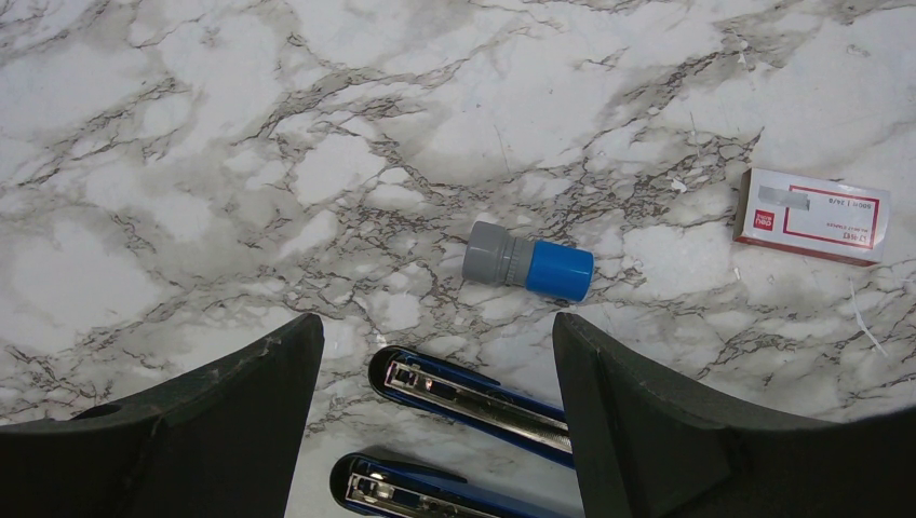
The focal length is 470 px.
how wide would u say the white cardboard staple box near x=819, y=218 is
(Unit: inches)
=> 1.6 inches
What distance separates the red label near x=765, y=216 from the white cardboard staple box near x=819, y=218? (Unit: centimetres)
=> 2.7 centimetres
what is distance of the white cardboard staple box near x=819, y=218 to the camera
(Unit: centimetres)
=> 24.1 centimetres
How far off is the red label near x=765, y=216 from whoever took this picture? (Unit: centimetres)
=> 24.4 centimetres
